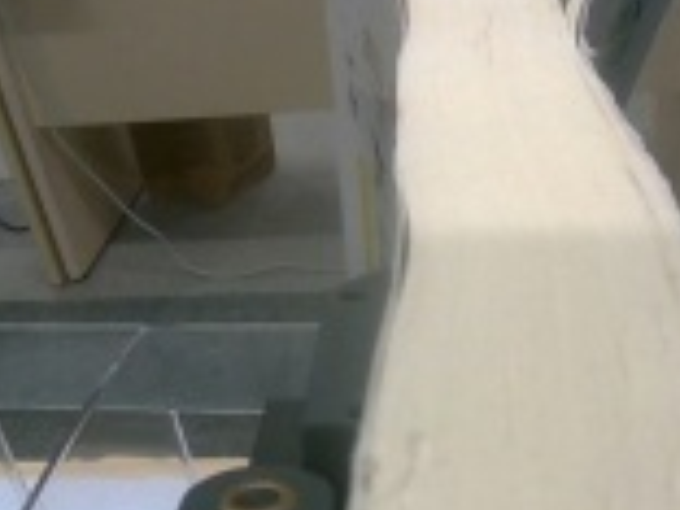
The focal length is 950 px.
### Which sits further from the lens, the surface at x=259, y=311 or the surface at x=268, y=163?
surface at x=268, y=163

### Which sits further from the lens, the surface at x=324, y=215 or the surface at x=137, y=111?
surface at x=324, y=215

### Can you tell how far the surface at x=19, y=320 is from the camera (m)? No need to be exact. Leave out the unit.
1.7

